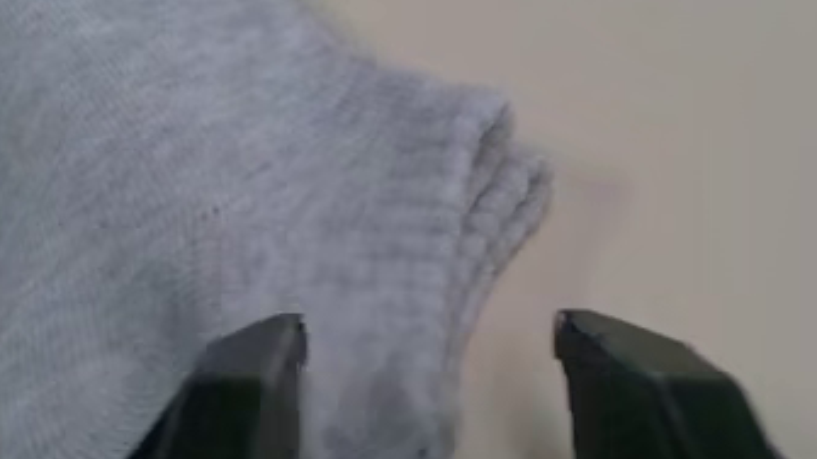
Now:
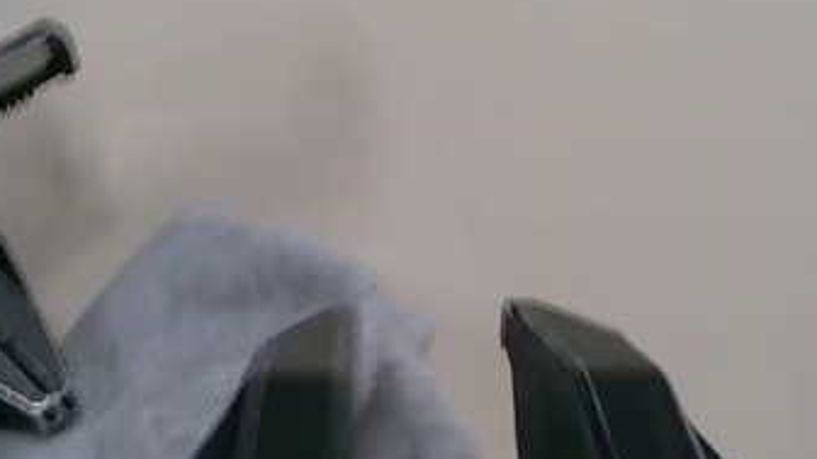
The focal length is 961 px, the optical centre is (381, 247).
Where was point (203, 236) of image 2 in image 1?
moved
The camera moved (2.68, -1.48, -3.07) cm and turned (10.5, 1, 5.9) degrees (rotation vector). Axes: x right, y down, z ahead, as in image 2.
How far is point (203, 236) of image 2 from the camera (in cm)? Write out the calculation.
In image 1: it moved, so can't triangulate
Estimated depth ≈ 19.7 cm
